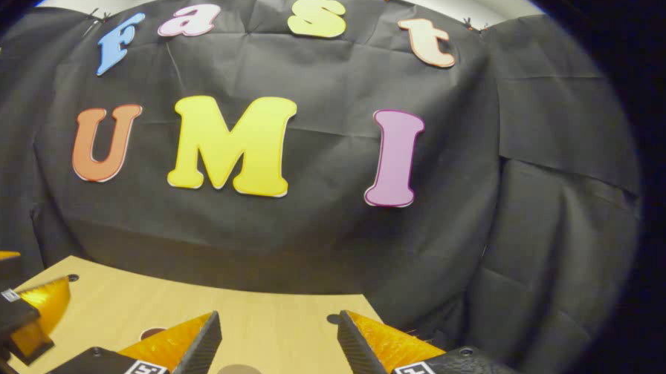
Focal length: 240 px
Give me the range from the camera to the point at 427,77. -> 29.6 in
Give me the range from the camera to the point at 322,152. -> 26.9 in
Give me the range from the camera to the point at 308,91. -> 26.4 in
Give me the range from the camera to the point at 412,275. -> 30.6 in
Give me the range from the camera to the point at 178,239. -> 23.6 in
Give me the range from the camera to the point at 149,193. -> 22.7 in
